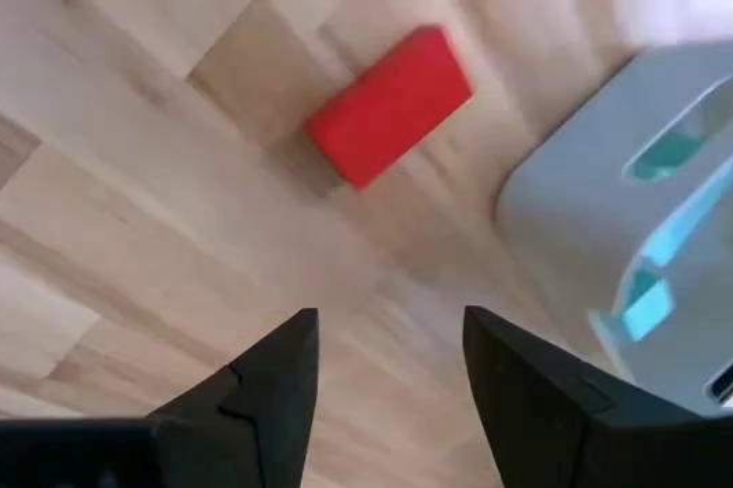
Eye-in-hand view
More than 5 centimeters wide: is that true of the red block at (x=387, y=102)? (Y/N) N
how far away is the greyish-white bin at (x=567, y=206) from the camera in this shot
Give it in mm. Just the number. 174
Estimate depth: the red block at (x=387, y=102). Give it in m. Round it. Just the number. 0.16
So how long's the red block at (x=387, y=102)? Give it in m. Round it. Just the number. 0.06
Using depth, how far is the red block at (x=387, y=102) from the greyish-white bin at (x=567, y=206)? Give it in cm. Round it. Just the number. 8
